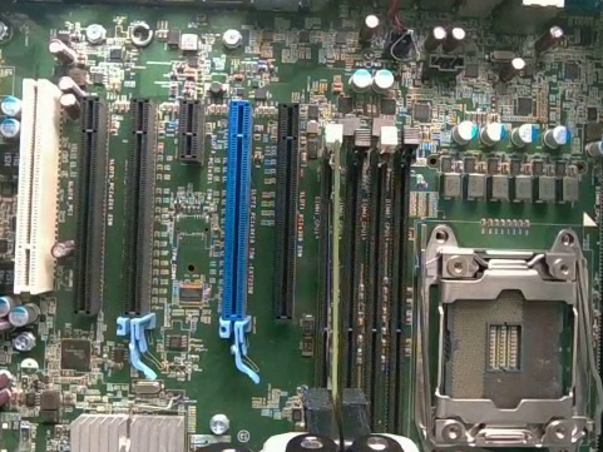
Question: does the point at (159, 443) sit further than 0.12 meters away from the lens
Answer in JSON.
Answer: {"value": true}

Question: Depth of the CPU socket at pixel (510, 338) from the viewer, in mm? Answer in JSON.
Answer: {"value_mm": 212}

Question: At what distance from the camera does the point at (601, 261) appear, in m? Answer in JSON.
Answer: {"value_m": 0.216}

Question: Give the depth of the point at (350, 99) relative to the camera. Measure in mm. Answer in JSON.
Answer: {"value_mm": 215}

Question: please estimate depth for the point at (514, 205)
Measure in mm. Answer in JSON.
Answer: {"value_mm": 215}

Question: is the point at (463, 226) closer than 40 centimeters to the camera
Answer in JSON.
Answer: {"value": true}

